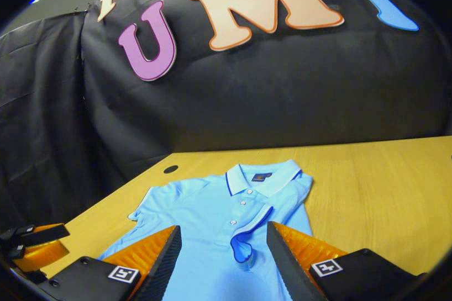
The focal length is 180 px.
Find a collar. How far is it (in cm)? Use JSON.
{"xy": [286, 170], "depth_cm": 35.5}
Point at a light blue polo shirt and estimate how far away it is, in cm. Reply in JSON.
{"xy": [220, 221], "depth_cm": 27.5}
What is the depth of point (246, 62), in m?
0.39
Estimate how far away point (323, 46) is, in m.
0.28
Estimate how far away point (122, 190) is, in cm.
51.3
